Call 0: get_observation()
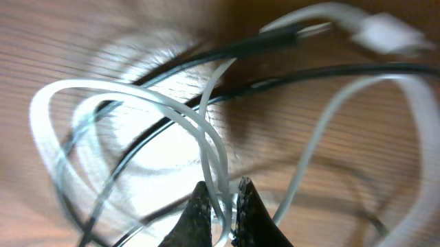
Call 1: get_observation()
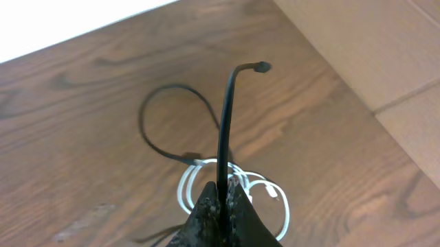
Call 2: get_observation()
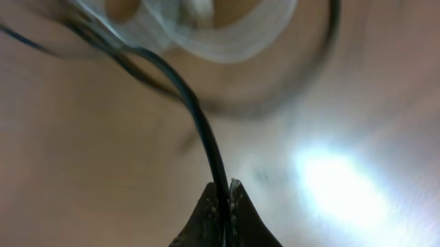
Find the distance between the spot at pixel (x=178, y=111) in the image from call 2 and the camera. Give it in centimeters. The spot at pixel (x=178, y=111) in the image from call 2 lies at roughly 17.7 cm from the camera.
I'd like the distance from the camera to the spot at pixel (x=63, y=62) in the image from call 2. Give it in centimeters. Seen from the camera, the spot at pixel (x=63, y=62) in the image from call 2 lies at a depth of 17.8 cm.
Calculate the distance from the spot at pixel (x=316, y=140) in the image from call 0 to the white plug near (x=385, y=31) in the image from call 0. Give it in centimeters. The segment joining the spot at pixel (x=316, y=140) in the image from call 0 and the white plug near (x=385, y=31) in the image from call 0 has a length of 5.6 cm.
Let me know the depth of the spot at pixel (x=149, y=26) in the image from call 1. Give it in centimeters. Along the camera's viewing axis, the spot at pixel (x=149, y=26) in the image from call 1 is 44.1 cm out.
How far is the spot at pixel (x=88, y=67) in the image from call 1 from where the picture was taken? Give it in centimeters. The camera is separated from the spot at pixel (x=88, y=67) in the image from call 1 by 39.4 cm.
